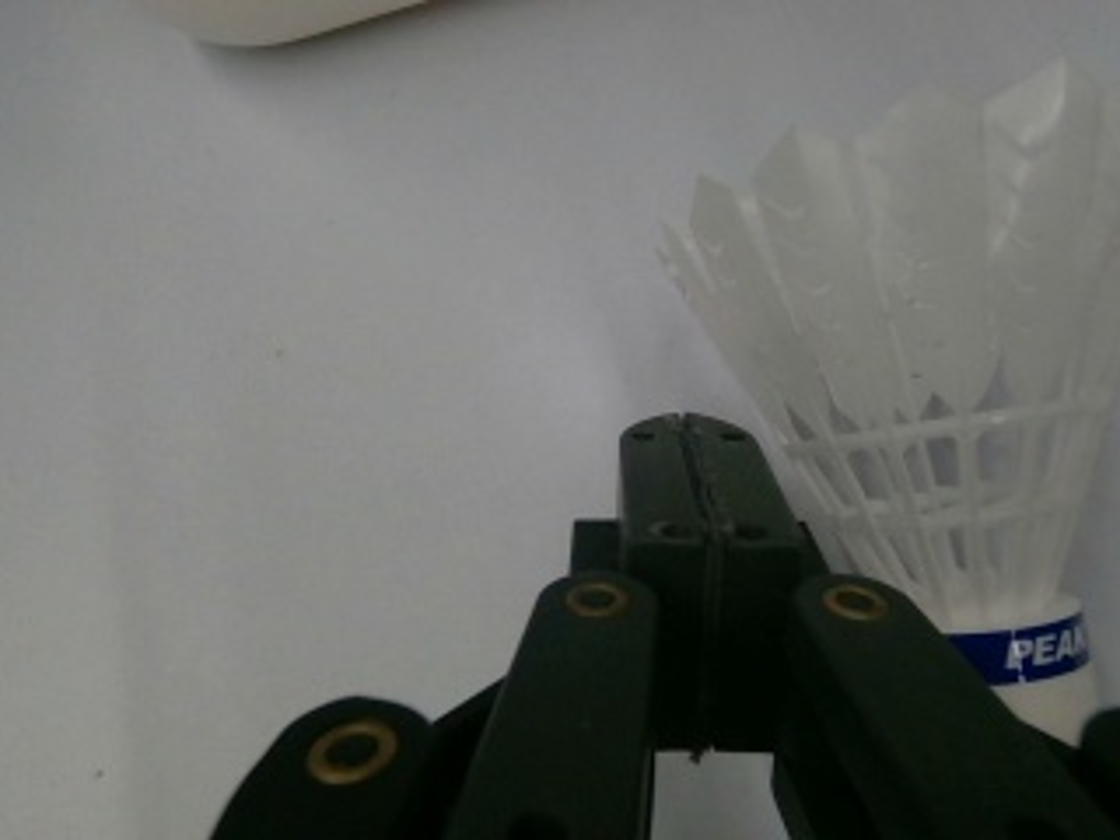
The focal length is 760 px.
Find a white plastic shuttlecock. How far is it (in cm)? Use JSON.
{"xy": [911, 278], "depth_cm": 10.2}
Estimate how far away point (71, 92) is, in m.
0.165
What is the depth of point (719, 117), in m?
0.147
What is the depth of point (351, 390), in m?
0.134
